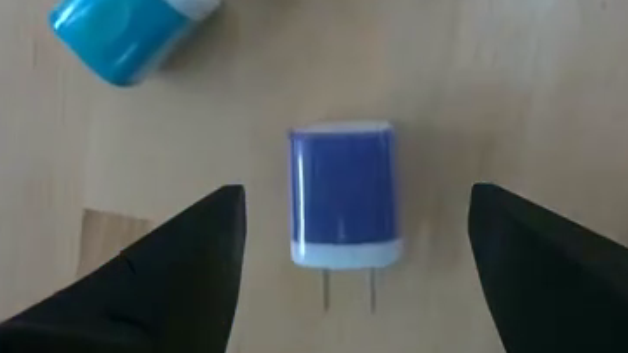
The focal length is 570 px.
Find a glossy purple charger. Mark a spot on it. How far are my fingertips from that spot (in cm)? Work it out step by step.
Where the fingertips would meet: at (361, 204), depth ≈ 11.0 cm
Glossy purple charger: at (341, 193), depth ≈ 13.6 cm
Ahead = object depth - fingertip depth = 13.6 - 11.0 = 2.6 cm
Right of the fingertips ≈ -0.2 cm
Down from the fingertips ≈ 0.2 cm
Straight-line distance = √(ahead² + right² + down²) = √(2.6² + (-0.2)² + 0.2²) = 2.6 cm
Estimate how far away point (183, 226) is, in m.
0.084
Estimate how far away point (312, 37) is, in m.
0.162
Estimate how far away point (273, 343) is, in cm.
17.4
